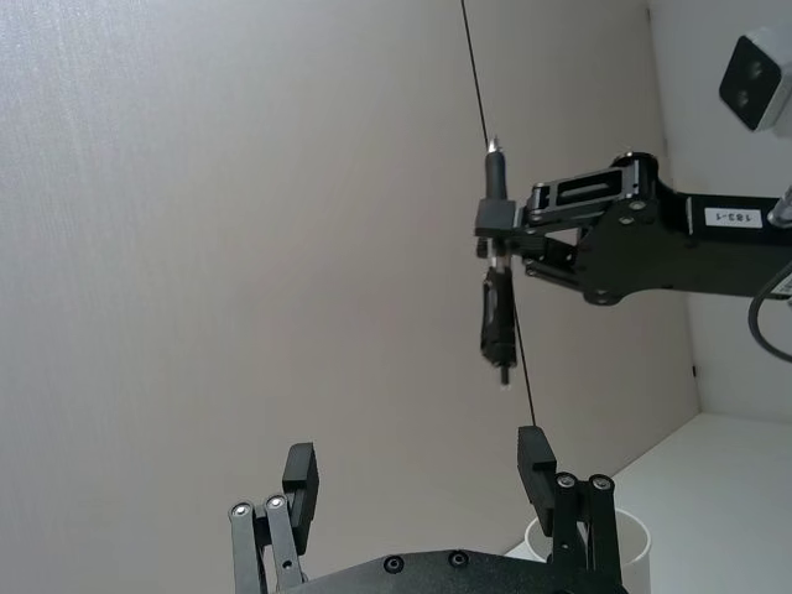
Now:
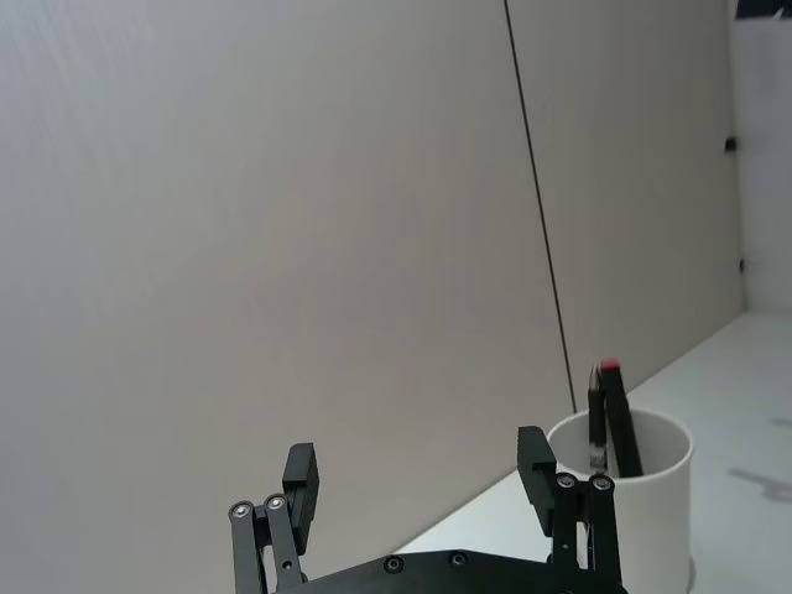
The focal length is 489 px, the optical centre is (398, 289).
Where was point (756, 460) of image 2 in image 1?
[712, 558]
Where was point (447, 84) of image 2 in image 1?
[439, 215]
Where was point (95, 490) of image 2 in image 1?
[115, 575]
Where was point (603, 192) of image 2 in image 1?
[570, 304]
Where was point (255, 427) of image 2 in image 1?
hidden
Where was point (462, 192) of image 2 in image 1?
[450, 305]
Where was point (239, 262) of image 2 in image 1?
[260, 364]
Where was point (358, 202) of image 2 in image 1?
[362, 313]
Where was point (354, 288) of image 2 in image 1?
[355, 388]
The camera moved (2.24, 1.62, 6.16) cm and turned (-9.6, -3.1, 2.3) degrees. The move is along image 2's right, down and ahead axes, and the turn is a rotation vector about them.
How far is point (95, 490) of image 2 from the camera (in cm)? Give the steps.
In image 1: (115, 575)
Lens distortion: small
With the camera's turn undone = (115, 575) rotated by (9.6, 3.1, -2.3) degrees = (178, 477)
Disparity in x = 178 - 95 = 83 px
Pixels from centre = 178 - 398 = -220 px
Depth = (focal length * move right - pixels from centre * move ahead) / disparity = (489 * 2.24 - (-220) * 6.16) / 83 = (1095.36 - (-1355.2)) / 83 = 2450.56 / 83 = 29.5 cm
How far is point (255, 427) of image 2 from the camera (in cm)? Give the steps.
In image 1: hidden, so can't triangulate
Estimated depth ~ 35.2 cm
